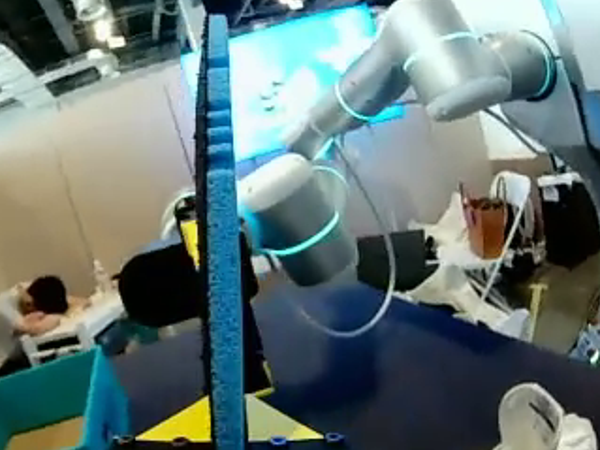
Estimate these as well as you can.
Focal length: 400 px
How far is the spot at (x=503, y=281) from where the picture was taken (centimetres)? 240.3
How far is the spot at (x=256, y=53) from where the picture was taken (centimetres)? 192.1
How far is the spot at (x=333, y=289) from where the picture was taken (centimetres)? 108.8
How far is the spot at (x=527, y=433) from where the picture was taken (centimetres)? 26.0
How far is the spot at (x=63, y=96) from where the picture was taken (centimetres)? 588.9
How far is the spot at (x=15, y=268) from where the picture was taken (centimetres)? 216.6
